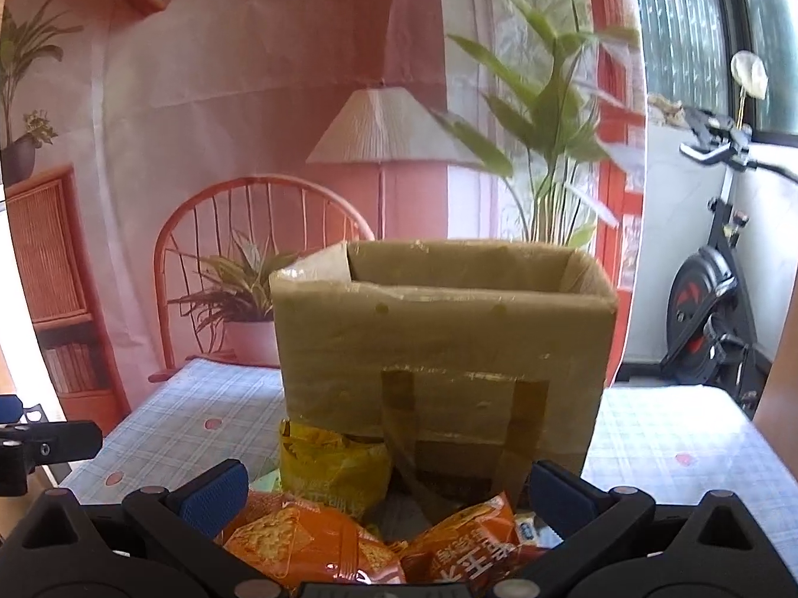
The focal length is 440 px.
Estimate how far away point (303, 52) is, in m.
0.557
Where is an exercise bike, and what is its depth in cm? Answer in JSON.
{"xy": [714, 294], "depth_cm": 107.9}
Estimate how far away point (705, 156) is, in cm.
81.8
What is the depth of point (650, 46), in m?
1.301
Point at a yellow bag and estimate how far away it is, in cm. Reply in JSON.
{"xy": [331, 465], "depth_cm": 37.5}
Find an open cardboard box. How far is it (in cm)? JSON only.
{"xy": [442, 353], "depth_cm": 34.9}
